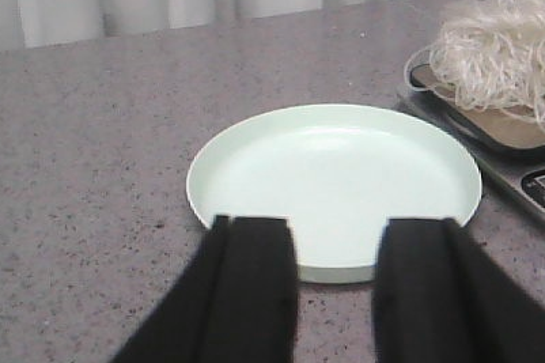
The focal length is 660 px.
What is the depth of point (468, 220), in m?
0.38
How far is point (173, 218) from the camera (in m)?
0.41
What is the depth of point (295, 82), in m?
0.60
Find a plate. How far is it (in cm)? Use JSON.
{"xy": [333, 167], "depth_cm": 45.7}
